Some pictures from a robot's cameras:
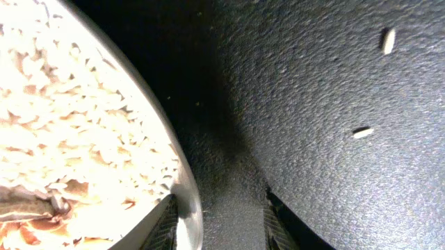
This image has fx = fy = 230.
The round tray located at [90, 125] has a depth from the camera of 3.0 inches.
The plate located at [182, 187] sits 3.4 inches from the camera.
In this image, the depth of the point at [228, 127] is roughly 3.1 inches.
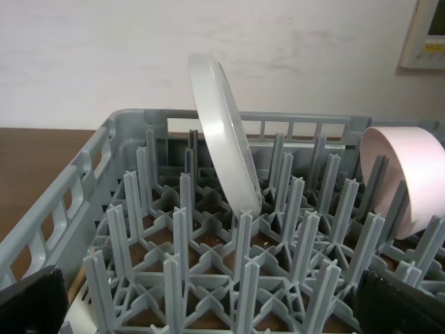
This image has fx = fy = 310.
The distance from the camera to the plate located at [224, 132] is 10.0 inches.
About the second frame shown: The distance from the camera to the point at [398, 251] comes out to 13.1 inches.
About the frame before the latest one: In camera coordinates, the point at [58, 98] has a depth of 2.9 inches.
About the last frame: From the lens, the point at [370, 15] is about 20.2 inches away.
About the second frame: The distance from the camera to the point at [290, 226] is 13.0 inches.
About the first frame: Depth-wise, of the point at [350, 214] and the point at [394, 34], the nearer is the point at [394, 34].
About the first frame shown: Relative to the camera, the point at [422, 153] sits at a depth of 3.1 inches.
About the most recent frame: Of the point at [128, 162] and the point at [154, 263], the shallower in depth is the point at [154, 263].
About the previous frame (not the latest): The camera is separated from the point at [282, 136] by 3.2 inches.
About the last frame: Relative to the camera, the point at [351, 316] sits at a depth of 10.3 inches.
